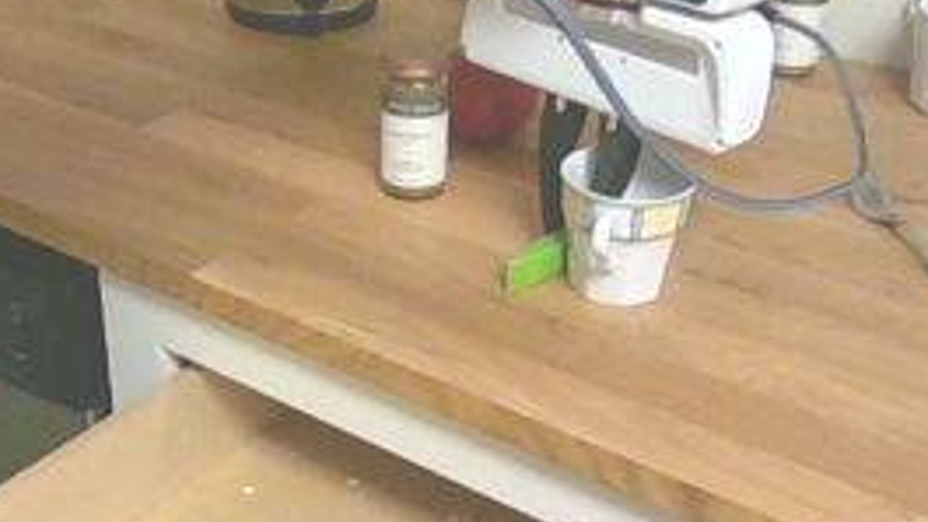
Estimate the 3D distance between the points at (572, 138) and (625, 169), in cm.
4.3
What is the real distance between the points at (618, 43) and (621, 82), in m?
0.022
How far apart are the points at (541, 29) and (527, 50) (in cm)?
1.7
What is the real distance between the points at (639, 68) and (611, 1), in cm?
4.1
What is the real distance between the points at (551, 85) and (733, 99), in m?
0.125
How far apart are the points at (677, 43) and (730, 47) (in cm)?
3.9
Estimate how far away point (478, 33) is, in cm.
85.7
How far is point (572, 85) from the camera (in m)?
0.816
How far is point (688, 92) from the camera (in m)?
0.760
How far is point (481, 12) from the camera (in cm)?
85.0
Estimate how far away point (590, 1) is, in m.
0.773
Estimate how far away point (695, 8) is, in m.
0.725
